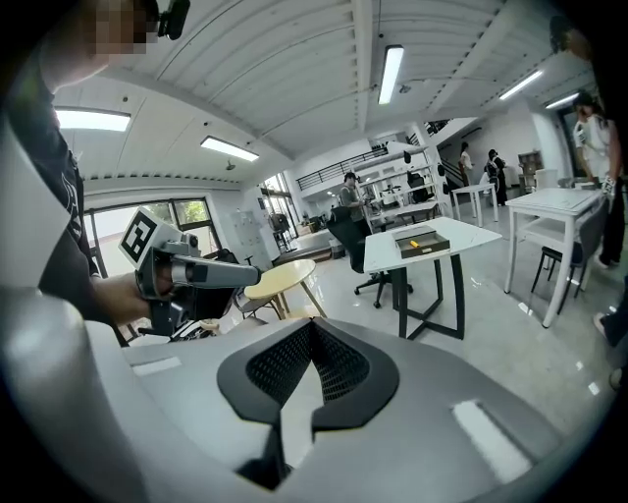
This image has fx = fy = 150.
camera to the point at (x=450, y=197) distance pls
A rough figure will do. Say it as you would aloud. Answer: two hundred fifty-two centimetres
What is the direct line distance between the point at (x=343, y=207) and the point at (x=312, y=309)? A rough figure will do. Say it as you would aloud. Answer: one hundred twenty-nine centimetres
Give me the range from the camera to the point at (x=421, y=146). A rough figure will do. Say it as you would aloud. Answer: two hundred fifty-three centimetres
